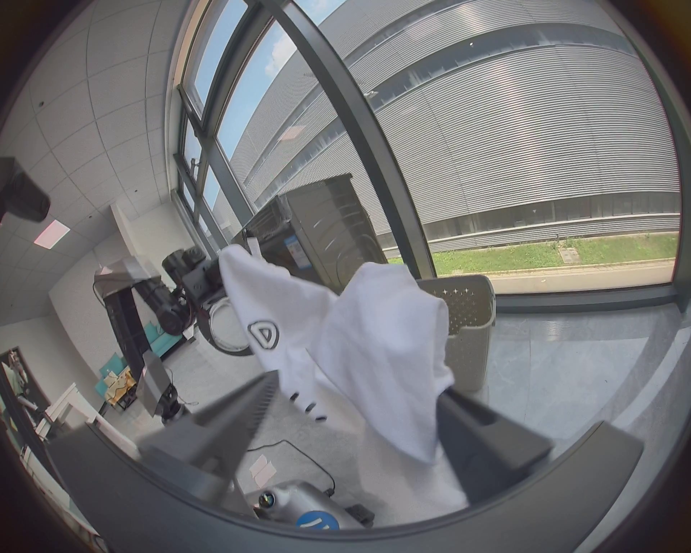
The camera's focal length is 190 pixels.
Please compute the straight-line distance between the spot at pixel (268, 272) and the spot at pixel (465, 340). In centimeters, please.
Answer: Roughly 45.6 centimeters in a straight line.
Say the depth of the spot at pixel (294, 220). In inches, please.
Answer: The camera is 21.0 inches from the spot at pixel (294, 220).
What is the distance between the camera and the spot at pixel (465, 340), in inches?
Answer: Estimated at 15.6 inches.
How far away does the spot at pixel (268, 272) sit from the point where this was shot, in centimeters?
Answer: Depth: 20.7 centimeters.
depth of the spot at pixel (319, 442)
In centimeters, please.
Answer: 59.7 centimeters.
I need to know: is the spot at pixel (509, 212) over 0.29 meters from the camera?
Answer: Yes.
